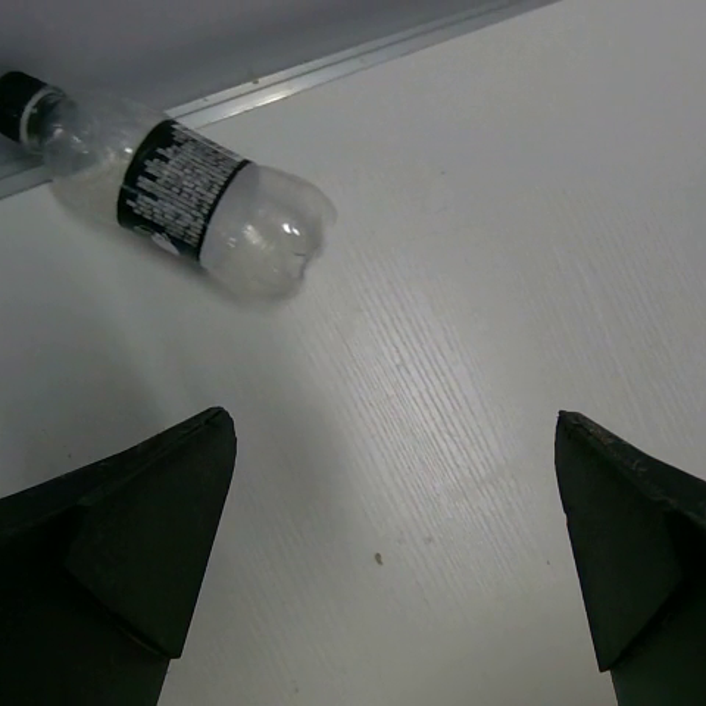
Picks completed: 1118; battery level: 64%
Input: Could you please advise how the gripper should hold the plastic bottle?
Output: Gently, around its middle
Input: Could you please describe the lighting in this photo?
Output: Dim, with some glare
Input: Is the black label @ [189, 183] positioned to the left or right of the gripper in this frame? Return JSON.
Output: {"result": "left"}
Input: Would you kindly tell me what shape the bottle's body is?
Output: Roughly cylindrical
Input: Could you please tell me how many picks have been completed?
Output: 1118 picks have been completed.
